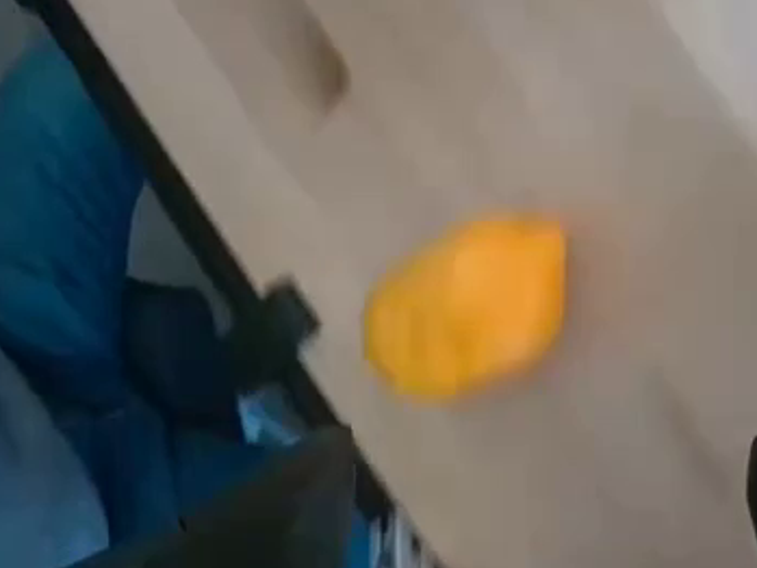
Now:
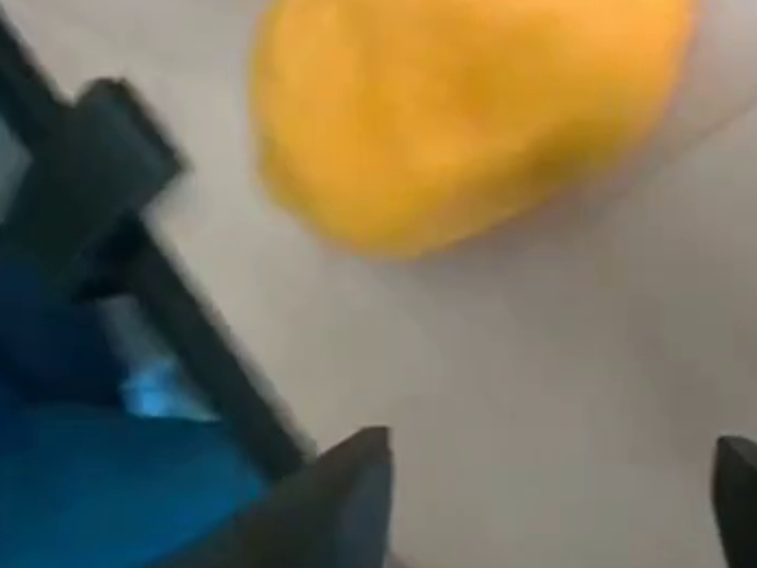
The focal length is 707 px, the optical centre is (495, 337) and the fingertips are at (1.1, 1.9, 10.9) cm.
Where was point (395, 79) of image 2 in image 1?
[428, 336]
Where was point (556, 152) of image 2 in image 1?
[498, 368]
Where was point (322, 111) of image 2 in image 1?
[397, 346]
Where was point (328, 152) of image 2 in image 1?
[397, 358]
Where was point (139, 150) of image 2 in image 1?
[298, 322]
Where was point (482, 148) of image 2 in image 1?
[465, 367]
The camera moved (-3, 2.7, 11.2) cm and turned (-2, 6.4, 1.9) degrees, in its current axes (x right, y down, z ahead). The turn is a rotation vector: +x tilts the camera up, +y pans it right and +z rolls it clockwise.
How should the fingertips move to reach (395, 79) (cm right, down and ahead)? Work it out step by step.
Match in image 1: (428, 336)
Lens distortion: small
Corrected for the turn = (428, 336) rotated by (2, -6.4, -1.9) degrees = (347, 315)
Parallax in y = 315 - 79 = 236 px
Pixels from centre = 315 - 337 = -22 px
Depth = (focal length × move down - pixels from centre × move ahead) / parallax = (707 × 2.7 - (-22) × 11.2) / 236 = (1908.9 - (-246.4)) / 236 = 2155.3 / 236 = 9.1 cm
Right of the camera = (x - centre x) × depth / focal length = (395 - 495) × 9.1 / 707 = -1.3 cm
Down from the camera = (y - centre y) × depth / focal length = (79 - 337) × 9.1 / 707 = -3.3 cm
From the fingertips = (right, down, depth) - fingertips = (-1.3, -3.3, 9.1) - (1.1, 1.9, 10.9) = (-2.4, -5.2, -1.8) cm
Between the fingers? no
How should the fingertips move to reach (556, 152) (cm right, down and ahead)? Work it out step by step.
Match in image 1: (498, 368)
Lens distortion: small
Corrected for the turn = (498, 368) rotated by (2, -6.4, -1.9) degrees = (419, 345)
Parallax in y = 345 - 152 = 193 px
Pixels from centre = 345 - 337 = 8 px
Depth = (focal length × move down - pixels from centre × move ahead) / parallax = (707 × 2.7 - 8 × 11.2) / 193 = (1908.9 - 89.6) / 193 = 1819.3 / 193 = 9.4 cm
Right of the camera = (x - centre x) × depth / focal length = (556 - 495) × 9.4 / 707 = 0.8 cm
Down from the camera = (y - centre y) × depth / focal length = (152 - 337) × 9.4 / 707 = -2.5 cm
From the fingertips = (right, down, depth) - fingertips = (0.8, -2.5, 9.4) - (1.1, 1.9, 10.9) = (-0.3, -4.4, -1.5) cm
Between the fingers? no
